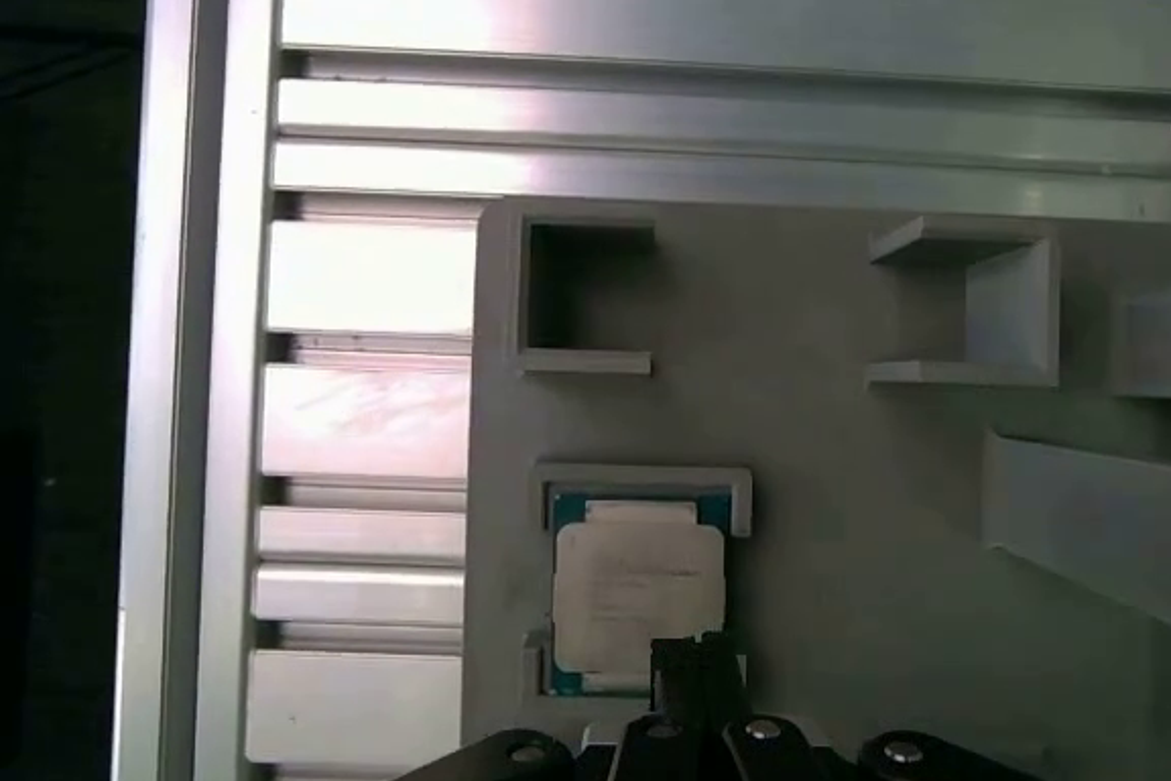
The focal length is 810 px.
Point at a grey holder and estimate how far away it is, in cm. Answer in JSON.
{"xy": [1005, 263], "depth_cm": 20.0}
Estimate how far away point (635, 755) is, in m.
0.101
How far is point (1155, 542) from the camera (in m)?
0.153
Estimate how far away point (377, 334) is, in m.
0.227
